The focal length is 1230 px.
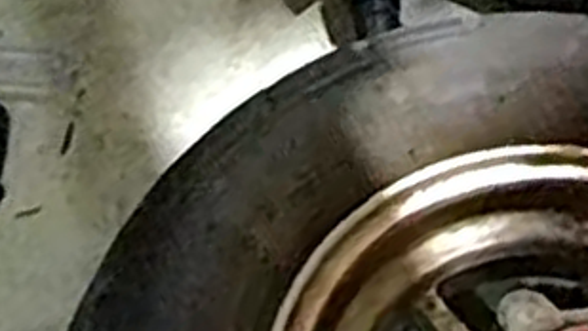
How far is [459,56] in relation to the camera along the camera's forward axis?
1.218 feet

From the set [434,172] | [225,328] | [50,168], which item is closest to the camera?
[225,328]

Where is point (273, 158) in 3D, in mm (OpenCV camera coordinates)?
(-6, -2, 350)

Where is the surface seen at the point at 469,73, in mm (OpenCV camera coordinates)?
(53, -28, 368)

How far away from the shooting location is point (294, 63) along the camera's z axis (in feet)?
1.646

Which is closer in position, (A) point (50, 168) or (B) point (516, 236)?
(B) point (516, 236)

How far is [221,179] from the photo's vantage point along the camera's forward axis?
1.142ft

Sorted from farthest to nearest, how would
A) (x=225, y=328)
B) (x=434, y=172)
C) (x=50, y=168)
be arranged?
(x=50, y=168), (x=434, y=172), (x=225, y=328)

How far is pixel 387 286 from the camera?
14.14 inches

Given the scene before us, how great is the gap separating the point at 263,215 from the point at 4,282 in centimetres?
14.8

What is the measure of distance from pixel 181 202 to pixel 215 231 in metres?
0.015

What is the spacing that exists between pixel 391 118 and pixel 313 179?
3.1 centimetres

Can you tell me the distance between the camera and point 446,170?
36.0 cm

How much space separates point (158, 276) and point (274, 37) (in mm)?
198

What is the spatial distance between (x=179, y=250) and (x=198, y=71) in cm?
17.7

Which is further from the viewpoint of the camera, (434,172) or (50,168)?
(50,168)

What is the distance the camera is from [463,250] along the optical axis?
0.368 meters

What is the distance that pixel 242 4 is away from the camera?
1.701ft

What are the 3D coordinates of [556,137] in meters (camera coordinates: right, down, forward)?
(0.078, -0.008, 0.364)

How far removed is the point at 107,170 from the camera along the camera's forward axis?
0.475 metres

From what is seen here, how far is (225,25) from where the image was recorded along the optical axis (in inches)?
20.21

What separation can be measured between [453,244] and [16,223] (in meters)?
0.180

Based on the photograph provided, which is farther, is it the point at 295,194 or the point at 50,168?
the point at 50,168
